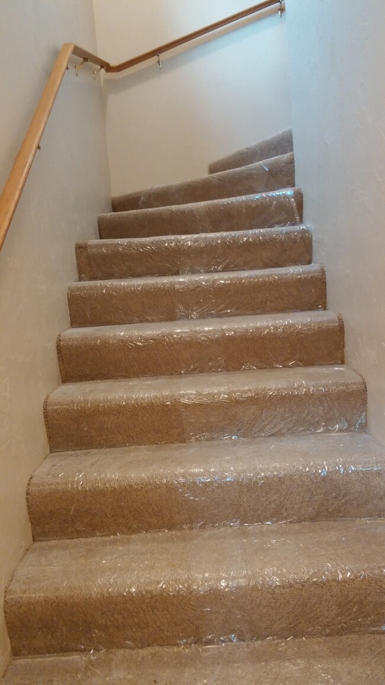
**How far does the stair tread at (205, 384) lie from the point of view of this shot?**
~1.63 m.

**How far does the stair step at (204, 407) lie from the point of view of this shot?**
~1.57 m.

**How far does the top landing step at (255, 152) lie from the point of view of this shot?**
~2.52 m.

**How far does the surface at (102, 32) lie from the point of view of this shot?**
~2.75 m.

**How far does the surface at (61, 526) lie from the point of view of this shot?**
~1.44 m.

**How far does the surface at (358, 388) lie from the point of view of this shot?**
~1.56 m.

